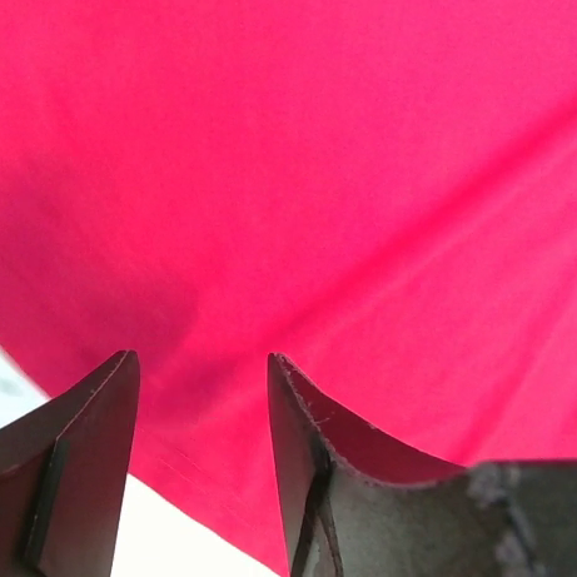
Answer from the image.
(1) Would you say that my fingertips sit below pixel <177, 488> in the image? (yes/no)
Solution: No.
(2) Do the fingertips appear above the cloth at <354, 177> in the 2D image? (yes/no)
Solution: No.
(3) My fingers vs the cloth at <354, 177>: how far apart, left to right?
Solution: 6.1cm to the right.
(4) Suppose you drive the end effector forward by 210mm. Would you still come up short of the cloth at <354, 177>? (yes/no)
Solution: no
